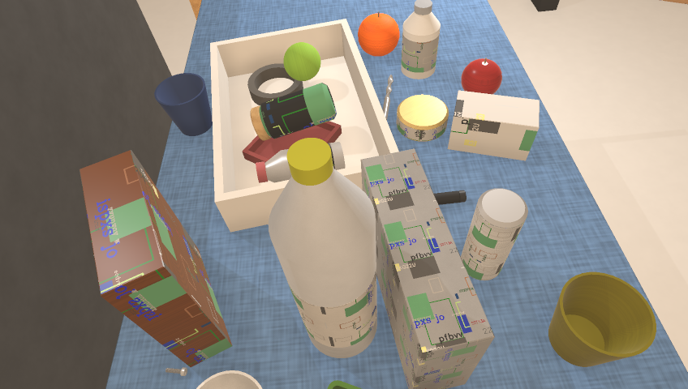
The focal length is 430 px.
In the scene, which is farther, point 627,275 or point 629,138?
point 629,138

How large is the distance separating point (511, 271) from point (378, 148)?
0.272m

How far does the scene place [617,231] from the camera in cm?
147.8

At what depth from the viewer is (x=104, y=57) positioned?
970 mm

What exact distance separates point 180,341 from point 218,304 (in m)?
0.103

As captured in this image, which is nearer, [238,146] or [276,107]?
[276,107]

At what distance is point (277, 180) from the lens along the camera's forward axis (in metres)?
0.614

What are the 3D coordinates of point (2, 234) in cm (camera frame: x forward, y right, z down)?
(63.7, -51.0, 6.0)

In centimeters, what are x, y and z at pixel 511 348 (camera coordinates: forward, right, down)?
(50.2, 19.7, 18.1)

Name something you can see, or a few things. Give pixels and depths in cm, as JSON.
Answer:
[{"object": "cup", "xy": [190, 112], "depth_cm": 70.5}, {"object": "box", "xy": [150, 261], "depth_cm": 36.3}, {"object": "can", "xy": [492, 232], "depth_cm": 46.4}, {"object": "bottle", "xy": [420, 41], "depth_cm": 74.6}]

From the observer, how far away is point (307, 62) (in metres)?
0.739

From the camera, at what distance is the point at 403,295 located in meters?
0.382

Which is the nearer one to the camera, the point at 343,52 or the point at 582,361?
the point at 582,361

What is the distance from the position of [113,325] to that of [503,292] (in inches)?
31.13

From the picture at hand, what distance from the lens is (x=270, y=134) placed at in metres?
0.677

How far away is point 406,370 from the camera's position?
18.26 inches

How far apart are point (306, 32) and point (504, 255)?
0.550 m

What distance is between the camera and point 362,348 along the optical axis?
1.644 feet
